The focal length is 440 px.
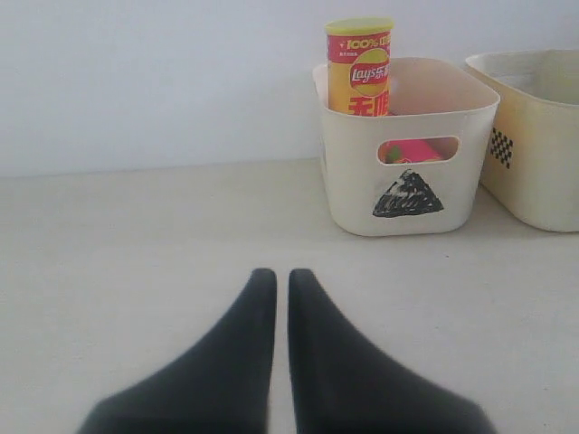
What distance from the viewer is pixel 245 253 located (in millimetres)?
482

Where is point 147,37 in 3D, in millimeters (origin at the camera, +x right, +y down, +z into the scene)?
(-187, -213, 601)

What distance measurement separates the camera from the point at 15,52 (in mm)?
605

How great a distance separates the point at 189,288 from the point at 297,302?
0.359 metres

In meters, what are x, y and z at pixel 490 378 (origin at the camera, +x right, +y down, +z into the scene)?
(0.146, 0.131, 0.323)

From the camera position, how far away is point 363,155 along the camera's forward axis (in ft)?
1.425

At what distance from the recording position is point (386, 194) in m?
0.456

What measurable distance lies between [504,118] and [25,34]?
23.93 inches

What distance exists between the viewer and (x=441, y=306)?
0.392 m

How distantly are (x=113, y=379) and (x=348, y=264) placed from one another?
0.234m

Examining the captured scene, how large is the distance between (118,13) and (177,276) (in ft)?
1.186

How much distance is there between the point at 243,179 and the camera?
64.9 cm

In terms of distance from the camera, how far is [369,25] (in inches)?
18.56

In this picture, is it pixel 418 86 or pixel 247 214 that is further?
pixel 418 86

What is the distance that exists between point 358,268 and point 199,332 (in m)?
0.165

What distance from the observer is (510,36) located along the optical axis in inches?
24.34

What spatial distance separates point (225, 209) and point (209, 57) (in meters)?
0.215

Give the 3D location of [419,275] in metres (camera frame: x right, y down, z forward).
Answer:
(0.127, 0.076, 0.431)

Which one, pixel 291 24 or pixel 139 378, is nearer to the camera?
pixel 139 378

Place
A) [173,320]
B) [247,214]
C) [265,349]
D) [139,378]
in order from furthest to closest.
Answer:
[247,214], [173,320], [139,378], [265,349]

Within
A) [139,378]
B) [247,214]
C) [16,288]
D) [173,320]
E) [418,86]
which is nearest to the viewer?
[139,378]

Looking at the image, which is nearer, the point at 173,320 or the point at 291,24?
the point at 173,320

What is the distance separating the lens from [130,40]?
60.2cm
